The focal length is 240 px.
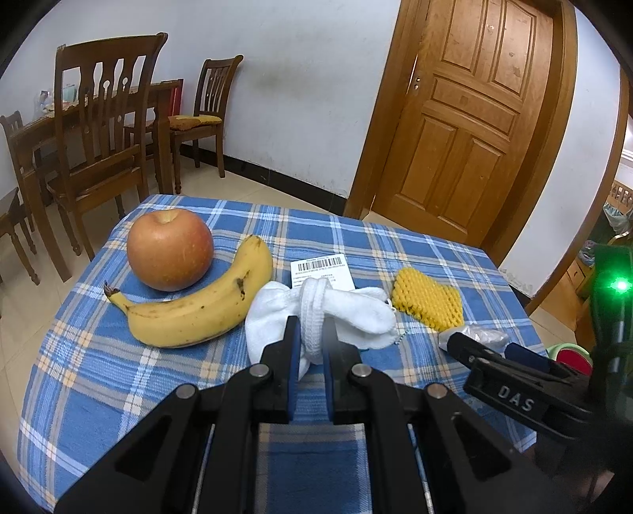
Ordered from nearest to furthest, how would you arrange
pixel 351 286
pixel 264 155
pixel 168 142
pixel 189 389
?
pixel 189 389, pixel 351 286, pixel 168 142, pixel 264 155

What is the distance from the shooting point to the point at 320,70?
105.0 cm

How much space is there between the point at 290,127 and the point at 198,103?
79.7 centimetres

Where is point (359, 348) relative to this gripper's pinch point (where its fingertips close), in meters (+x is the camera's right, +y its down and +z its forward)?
(0.027, 0.015, 0.002)

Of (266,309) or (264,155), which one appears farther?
(264,155)

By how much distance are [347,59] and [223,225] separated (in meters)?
1.269

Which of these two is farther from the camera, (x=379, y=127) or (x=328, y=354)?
(x=379, y=127)

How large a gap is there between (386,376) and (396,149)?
1.532 m

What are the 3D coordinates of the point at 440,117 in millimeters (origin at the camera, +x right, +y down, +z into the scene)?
(730, -830, 1082)

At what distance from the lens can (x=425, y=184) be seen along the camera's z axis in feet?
4.379

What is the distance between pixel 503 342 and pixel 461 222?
4.592 ft

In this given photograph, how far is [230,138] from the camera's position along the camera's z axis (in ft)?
5.169

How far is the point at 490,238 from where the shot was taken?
116.8 cm

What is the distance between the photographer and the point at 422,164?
1.288 m

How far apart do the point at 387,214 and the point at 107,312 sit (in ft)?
5.289

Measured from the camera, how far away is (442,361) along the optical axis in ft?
0.591

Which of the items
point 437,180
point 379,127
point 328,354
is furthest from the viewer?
point 437,180

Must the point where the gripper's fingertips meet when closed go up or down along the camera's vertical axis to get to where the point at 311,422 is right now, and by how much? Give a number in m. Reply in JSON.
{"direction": "down", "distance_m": 0.066}

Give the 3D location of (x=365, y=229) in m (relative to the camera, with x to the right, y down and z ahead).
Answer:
(0.069, -0.042, 0.318)

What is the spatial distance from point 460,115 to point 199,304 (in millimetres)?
1513

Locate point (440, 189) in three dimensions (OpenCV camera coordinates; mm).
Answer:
(777, -440, 1297)

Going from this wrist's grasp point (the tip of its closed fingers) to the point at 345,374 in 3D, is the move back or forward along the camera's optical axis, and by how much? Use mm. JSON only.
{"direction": "back", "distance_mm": 51}

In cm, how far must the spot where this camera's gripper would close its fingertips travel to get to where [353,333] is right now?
2.3

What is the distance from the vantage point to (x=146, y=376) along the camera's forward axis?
0.121 m

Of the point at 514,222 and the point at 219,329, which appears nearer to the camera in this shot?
the point at 219,329

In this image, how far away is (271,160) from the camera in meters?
1.528

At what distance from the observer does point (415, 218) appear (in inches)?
57.81
